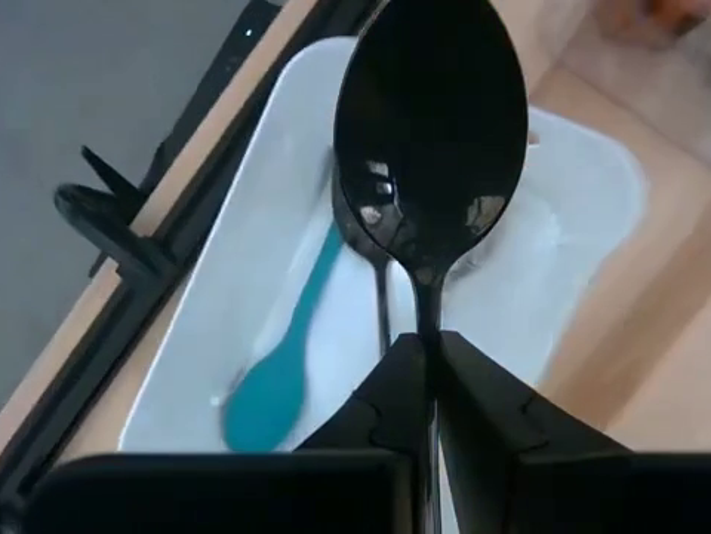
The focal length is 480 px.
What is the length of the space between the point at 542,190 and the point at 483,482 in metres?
0.199

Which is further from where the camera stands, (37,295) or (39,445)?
(37,295)

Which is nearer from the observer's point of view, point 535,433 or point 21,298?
point 535,433

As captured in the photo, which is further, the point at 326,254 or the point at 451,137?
the point at 326,254

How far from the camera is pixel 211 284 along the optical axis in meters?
0.204

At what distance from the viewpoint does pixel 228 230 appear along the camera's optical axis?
20.1 cm

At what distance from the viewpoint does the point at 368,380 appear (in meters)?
0.081

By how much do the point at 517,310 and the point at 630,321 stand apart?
0.182ft

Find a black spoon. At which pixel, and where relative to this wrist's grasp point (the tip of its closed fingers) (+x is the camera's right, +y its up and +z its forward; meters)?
(431, 134), offset (-0.002, 0.047, -0.011)

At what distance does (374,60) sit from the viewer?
0.095 meters

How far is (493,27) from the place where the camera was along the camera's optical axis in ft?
0.299

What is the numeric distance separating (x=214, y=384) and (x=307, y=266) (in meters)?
0.075

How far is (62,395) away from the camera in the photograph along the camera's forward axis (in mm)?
287

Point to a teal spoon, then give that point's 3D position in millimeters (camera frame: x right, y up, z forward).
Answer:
(280, 364), at (-39, -52, 259)

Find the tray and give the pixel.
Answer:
[579, 193]

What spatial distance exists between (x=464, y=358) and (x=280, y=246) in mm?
166

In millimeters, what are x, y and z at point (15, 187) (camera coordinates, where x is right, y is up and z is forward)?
(-889, 208, 1315)

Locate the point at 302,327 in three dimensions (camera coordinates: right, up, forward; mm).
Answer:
(-28, -32, 260)

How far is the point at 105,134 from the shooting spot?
1.255 metres

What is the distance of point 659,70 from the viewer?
0.756ft
